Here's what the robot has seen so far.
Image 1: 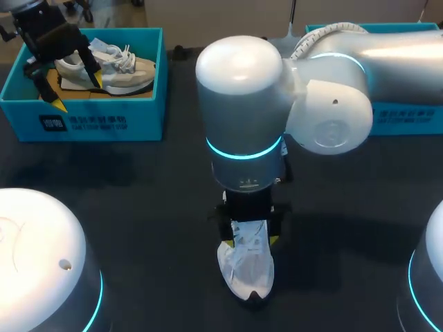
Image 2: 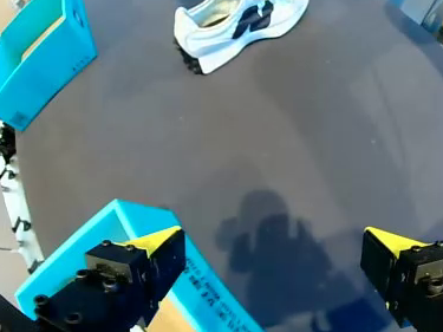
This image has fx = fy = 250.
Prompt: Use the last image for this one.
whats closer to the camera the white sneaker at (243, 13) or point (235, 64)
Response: the white sneaker at (243, 13)

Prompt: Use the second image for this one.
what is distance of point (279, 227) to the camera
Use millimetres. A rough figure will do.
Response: 343 millimetres

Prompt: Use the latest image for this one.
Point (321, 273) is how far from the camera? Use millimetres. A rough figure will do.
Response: 315 millimetres

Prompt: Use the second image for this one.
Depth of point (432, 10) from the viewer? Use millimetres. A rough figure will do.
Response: 512 millimetres

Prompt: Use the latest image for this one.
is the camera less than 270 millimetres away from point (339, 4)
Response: no

